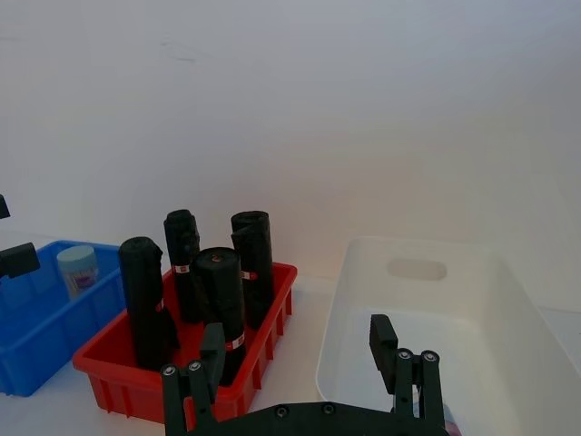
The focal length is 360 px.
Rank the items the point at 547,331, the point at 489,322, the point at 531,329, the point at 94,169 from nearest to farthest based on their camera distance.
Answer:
the point at 547,331 → the point at 531,329 → the point at 489,322 → the point at 94,169

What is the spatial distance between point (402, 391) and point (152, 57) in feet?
1.947

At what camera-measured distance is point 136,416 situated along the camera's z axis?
36.7 centimetres

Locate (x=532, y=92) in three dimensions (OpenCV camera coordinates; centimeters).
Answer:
(30.1, -15.6, 43.9)

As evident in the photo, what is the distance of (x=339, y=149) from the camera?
530 mm

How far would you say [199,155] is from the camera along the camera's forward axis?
598mm

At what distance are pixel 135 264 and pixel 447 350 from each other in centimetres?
37.9

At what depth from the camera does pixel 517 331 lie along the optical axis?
1.208ft

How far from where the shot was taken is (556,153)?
0.456 meters

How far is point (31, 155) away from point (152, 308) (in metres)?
0.525

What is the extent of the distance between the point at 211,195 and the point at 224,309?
315 mm

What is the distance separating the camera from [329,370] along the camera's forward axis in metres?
0.339

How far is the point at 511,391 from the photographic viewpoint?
0.364m

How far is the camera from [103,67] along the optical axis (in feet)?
1.925

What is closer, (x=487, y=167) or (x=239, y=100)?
(x=487, y=167)

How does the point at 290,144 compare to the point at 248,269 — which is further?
the point at 290,144

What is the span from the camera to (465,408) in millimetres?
367

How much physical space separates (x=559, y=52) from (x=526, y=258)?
272mm

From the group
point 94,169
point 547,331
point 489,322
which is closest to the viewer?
point 547,331

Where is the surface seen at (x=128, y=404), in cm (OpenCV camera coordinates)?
(-16.2, 18.7, 35.6)

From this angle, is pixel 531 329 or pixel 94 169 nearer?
pixel 531 329

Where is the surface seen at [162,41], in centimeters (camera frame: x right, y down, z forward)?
(-19.4, -27.2, 54.5)

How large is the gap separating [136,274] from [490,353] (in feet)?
1.353
